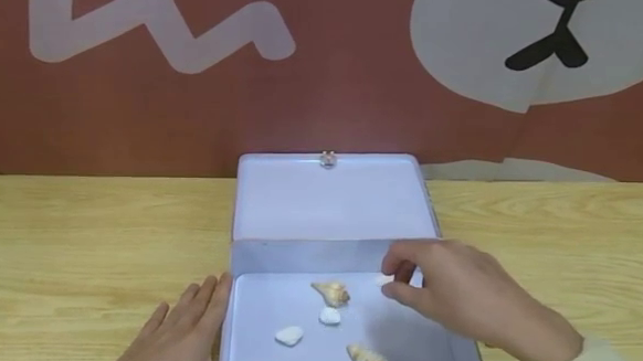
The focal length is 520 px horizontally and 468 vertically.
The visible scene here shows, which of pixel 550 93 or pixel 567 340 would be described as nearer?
pixel 567 340

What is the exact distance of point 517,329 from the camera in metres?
0.397

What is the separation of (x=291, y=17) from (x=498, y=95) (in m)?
0.272

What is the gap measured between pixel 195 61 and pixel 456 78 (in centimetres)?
30.4

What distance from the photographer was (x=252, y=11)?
1.786 feet

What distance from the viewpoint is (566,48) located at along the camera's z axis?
60.6cm

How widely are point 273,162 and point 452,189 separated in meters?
0.255

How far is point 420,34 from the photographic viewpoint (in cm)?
57.9

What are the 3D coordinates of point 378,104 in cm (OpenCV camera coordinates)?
(7.1, -10.6, 65.4)

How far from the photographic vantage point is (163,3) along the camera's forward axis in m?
0.526

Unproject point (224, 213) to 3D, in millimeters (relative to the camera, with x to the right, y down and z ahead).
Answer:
(-134, 50, 718)

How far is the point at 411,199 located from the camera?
2.198ft

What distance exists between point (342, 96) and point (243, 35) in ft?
0.491

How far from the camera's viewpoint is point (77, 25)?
54.2 centimetres

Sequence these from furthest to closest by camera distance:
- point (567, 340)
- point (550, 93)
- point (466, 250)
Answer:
point (550, 93), point (466, 250), point (567, 340)

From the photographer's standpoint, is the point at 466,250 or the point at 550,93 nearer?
the point at 466,250

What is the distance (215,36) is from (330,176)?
25.4 centimetres

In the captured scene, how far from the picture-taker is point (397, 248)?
0.486 meters

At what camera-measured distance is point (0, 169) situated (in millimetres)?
738

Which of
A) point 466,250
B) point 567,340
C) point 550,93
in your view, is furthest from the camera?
point 550,93

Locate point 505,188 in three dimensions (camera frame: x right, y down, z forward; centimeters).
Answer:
(26.2, 1.2, 75.4)

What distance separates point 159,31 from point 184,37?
0.027 meters
